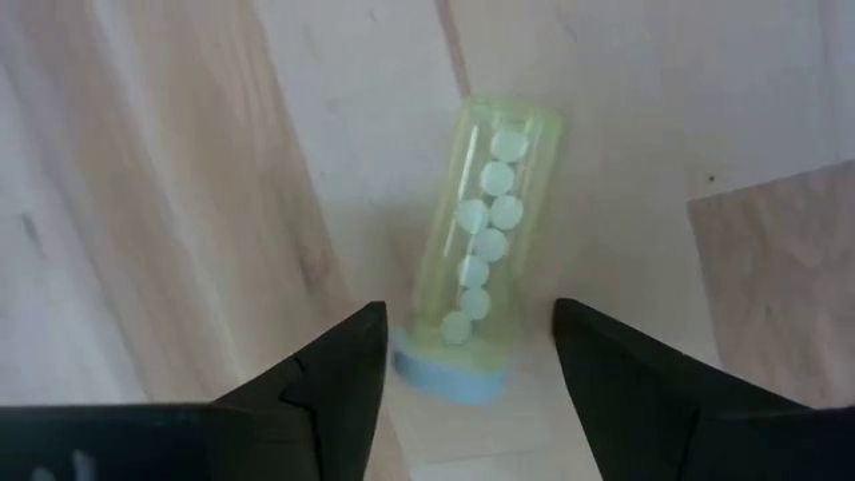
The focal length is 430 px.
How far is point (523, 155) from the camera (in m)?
0.100
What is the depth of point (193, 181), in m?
0.117
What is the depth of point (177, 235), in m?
0.122
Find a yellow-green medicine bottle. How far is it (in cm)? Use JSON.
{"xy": [458, 334], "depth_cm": 11.0}
